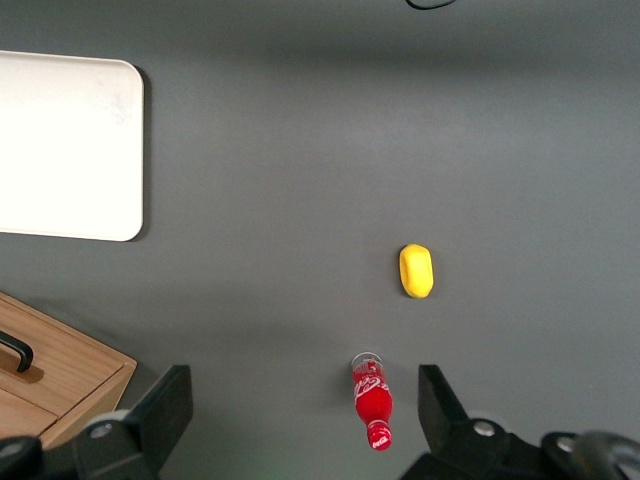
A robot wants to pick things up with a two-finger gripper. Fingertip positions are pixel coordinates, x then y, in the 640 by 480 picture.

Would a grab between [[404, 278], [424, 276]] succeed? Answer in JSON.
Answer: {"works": false, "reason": "too_narrow"}

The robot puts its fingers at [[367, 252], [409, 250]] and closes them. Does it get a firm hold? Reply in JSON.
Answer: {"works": false, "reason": "finger_hits_object"}

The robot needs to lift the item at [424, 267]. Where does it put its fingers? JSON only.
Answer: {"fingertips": [[393, 269], [434, 268]]}

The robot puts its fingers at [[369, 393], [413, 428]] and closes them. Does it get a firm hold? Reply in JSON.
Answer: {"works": false, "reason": "slips"}

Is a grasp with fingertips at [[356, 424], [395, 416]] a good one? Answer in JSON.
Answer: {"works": true}

